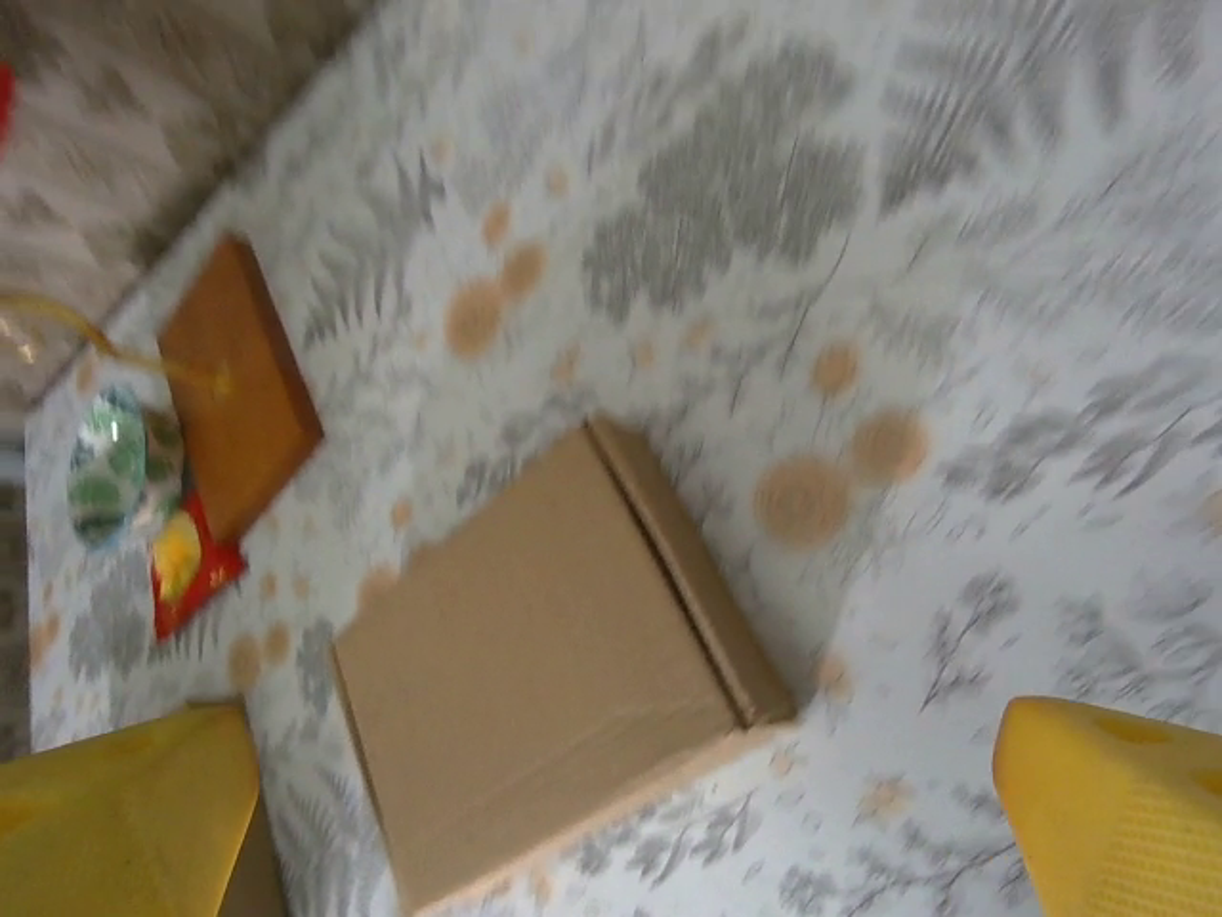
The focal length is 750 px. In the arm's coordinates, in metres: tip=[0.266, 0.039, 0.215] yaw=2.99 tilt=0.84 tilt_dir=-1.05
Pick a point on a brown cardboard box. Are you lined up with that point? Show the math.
Brown cardboard box: pixel (558, 663)
Spot straight below the gripper: (961, 642)
Gap right in the image: about -0.144 m
Gap up in the image: about -0.007 m
Image right, in the arm's axes = (cos(yaw), sin(yaw)) = (cos(2.99), sin(2.99)) = (-0.989, 0.151)
Image up, in the arm's axes = (-sin(yaw), cos(yaw)) = (-0.151, -0.989)
Move = gap right * image right + gap up * image up = -0.144 * (-0.989, 0.151) + (-0.007) * (-0.151, -0.989) = (0.143, -0.015) m
Goal = tip + move = (0.266, 0.039) + (0.143, -0.015) = (0.409, 0.024) m
Distance to move = sqrt(0.143^2 + (-0.015)^2) = 0.144 m
Lined up (within 0.02 m)? 0.144 >= 0.02, so no
